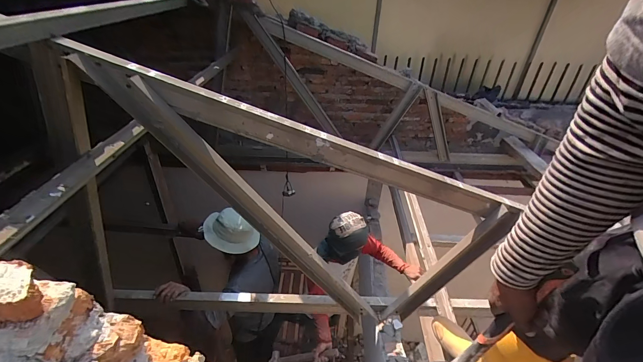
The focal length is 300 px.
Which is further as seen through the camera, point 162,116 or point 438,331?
point 438,331

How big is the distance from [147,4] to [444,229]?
1.804 metres

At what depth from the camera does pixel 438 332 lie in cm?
106.5

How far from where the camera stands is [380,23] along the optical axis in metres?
2.267

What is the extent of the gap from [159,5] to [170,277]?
70.12 inches

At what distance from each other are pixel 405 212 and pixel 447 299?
2.388 ft

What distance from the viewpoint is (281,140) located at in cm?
80.0

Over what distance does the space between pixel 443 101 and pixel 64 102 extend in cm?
221.5

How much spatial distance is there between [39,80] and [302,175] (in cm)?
188.7

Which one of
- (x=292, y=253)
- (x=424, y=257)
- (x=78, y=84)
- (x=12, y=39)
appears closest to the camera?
(x=12, y=39)

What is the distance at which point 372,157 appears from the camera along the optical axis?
0.829 metres

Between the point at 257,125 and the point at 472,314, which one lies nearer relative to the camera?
the point at 257,125

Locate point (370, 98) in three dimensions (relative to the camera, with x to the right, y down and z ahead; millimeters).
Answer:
(372, -626, 2244)

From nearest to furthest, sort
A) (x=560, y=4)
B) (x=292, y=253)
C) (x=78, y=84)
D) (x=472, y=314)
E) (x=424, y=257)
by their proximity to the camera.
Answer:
(x=78, y=84) < (x=292, y=253) < (x=472, y=314) < (x=424, y=257) < (x=560, y=4)

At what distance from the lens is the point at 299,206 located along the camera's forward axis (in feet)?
7.894

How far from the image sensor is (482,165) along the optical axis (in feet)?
7.828

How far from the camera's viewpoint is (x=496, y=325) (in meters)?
0.532

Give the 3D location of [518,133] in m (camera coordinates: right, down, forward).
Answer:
(1.507, -0.362, 2.268)

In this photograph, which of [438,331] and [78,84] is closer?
[78,84]

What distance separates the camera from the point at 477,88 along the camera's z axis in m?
2.295

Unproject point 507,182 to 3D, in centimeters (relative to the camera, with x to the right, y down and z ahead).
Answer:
(149.6, 1.1, 238.8)

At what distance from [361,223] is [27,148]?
1992 mm

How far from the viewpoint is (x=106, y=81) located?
684 mm
